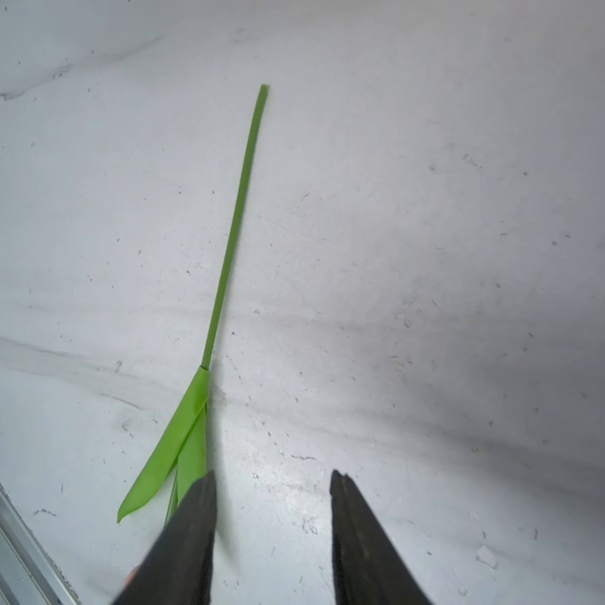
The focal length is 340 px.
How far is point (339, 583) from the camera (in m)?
0.087
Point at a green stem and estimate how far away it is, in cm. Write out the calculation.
Position in the image: (263, 91)
Edges: (205, 369), (264, 84)
Size in pixels = sqrt((264 - 205)**2 + (369 - 84)**2) = 291 px
Physical size ~ 18.4 cm
Distance from the camera = focal length * physical size / size in pixels = 340 * 18.4 / 291 = 21.5 cm
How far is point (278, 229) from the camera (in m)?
0.213
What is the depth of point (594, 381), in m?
0.146
